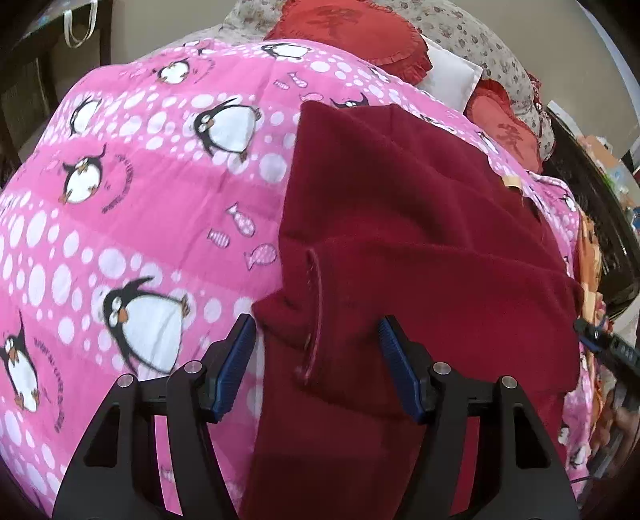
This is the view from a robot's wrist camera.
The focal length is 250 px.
Is the smooth pink penguin-print cotton quilt located at (140, 208) nearer than 90 millimeters to the camera or not? Reply YES or NO.
NO
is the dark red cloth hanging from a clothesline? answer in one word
no
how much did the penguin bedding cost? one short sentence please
i can't tell its price from a photo.
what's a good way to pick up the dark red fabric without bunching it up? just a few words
grip two corners and lift slowly
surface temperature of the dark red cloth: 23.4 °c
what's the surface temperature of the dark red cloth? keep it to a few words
23.4 °c
